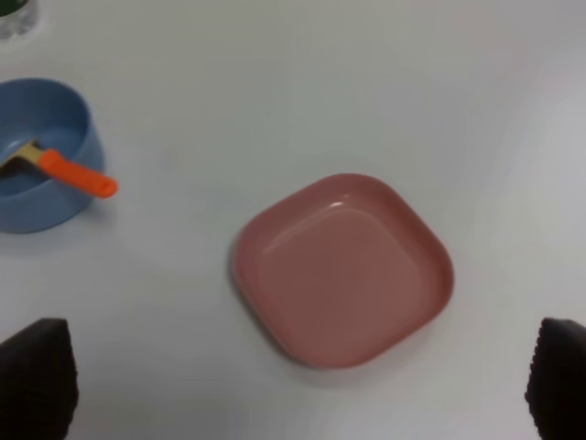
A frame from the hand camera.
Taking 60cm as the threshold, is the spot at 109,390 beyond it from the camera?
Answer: No
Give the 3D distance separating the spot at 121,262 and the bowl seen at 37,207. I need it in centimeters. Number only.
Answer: 6.9
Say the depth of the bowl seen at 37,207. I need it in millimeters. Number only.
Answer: 395
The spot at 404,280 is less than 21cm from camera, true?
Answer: No
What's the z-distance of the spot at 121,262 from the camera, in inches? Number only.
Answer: 16.2
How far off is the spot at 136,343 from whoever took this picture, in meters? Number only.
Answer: 0.377
